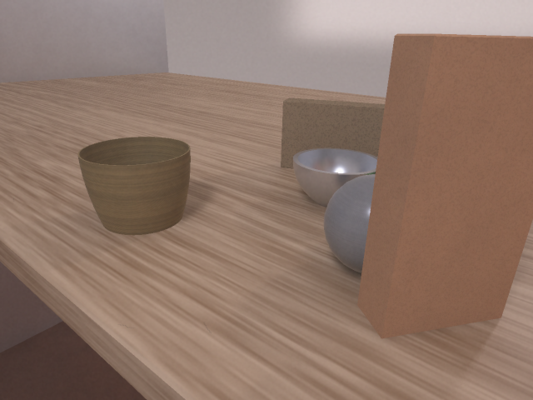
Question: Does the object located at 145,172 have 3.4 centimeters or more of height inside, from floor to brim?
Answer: yes

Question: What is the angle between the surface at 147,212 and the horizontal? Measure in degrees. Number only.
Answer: 78

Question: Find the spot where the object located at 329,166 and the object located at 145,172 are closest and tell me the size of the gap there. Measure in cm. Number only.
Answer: 9.4

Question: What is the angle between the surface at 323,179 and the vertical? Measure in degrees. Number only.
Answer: 7

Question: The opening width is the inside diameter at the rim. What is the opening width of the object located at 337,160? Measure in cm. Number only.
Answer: 7.5

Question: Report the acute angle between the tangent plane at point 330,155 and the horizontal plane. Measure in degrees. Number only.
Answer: 83

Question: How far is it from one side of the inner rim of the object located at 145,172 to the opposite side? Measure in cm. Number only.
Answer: 8.4

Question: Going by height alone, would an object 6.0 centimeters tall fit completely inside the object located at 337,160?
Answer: no

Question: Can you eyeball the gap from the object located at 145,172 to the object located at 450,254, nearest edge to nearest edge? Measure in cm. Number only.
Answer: 15.6

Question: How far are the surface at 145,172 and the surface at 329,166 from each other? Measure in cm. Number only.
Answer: 19.6

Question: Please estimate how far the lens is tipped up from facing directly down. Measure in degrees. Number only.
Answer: 67

